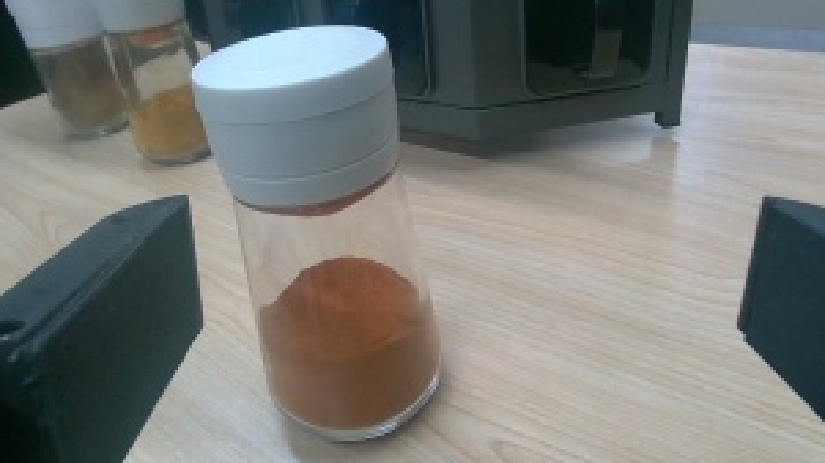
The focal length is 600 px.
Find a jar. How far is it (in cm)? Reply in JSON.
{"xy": [294, 89], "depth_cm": 16.7}
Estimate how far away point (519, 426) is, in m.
0.23
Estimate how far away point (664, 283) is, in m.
0.29
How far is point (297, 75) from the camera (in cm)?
17.1
